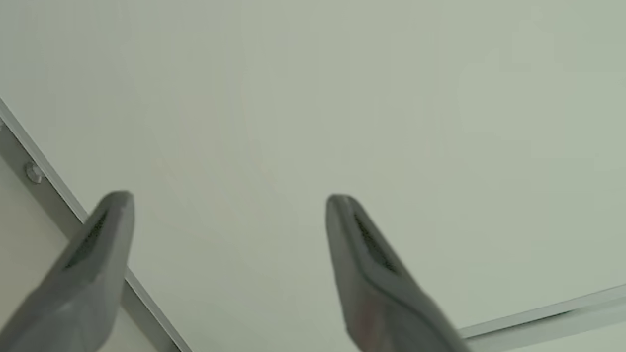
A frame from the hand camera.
hey which is further back, the spot at (507,37) or the spot at (264,222)
the spot at (264,222)

hey which is further back, the spot at (365,7) or the spot at (581,165)
the spot at (581,165)

hey which is further back, the spot at (622,274) or the spot at (177,149)
the spot at (622,274)

